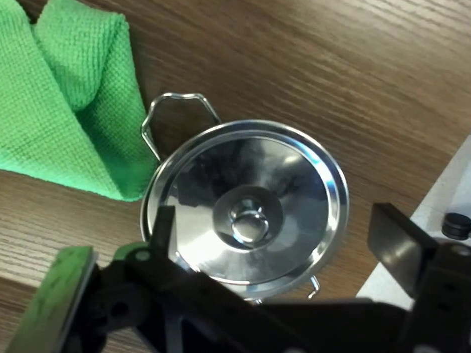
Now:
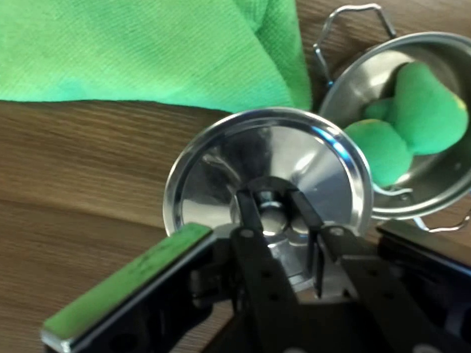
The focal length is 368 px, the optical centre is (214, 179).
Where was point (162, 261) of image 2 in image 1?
on the gripper
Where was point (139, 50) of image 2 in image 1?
out of view
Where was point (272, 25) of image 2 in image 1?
[110, 97]
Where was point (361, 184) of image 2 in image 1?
hidden
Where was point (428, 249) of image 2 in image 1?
on the gripper
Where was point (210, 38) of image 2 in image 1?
[24, 111]
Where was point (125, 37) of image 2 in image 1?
out of view
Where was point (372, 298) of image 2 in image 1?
on the gripper
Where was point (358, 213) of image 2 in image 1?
hidden
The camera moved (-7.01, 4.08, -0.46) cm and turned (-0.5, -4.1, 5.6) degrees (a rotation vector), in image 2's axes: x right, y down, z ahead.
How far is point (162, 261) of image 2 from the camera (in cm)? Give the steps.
Match in image 1: it moves with the camera, so can't triangulate
Estimated depth: about 10.8 cm
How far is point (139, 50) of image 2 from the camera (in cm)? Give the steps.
Match in image 1: out of view, so can't triangulate
Estimated depth: about 17.1 cm
